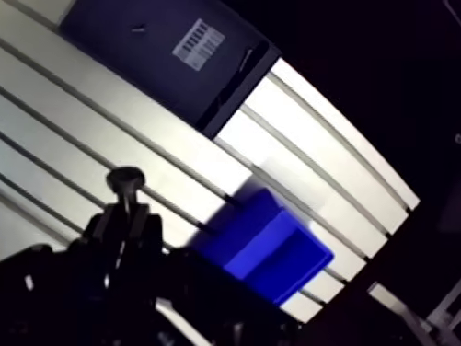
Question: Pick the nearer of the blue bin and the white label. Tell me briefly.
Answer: The white label is closer.

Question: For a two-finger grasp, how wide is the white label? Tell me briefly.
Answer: 0.037 metres or so.

